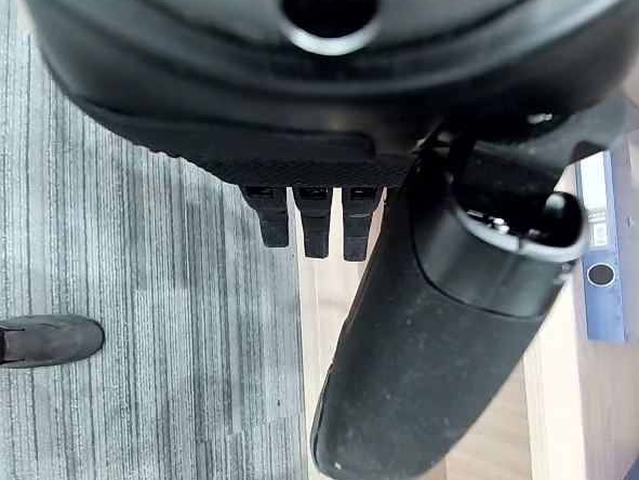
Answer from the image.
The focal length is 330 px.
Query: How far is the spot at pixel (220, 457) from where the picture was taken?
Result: 59.3 centimetres
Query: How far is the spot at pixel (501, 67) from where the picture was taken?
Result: 5.0 centimetres
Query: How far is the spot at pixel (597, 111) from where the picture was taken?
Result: 5.7 centimetres
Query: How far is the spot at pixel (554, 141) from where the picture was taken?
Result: 5.7 centimetres
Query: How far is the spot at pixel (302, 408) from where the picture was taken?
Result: 68.5 centimetres
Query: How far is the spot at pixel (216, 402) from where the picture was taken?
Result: 60.0 centimetres
